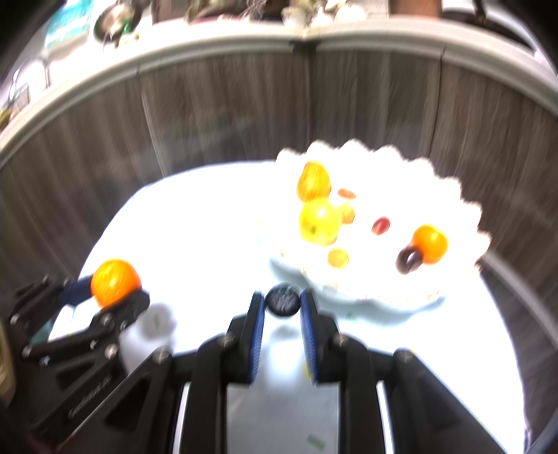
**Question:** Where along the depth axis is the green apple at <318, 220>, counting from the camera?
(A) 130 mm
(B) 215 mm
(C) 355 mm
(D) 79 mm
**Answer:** B

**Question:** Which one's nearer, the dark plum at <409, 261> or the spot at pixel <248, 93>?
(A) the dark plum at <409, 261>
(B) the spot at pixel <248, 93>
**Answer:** A

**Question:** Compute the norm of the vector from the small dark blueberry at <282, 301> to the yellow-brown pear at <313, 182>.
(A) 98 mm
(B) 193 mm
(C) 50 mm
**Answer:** B

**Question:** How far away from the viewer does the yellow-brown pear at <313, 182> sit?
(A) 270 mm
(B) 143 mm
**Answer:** A

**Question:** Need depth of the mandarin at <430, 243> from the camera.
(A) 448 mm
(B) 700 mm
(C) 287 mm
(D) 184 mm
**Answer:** D

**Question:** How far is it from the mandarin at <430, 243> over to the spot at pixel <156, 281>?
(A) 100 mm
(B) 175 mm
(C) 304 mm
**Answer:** C

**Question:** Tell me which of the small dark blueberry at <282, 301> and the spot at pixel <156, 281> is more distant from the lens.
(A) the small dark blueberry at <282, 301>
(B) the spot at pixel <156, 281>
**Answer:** B

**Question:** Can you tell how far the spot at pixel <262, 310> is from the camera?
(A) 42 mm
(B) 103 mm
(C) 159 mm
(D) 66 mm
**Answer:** B

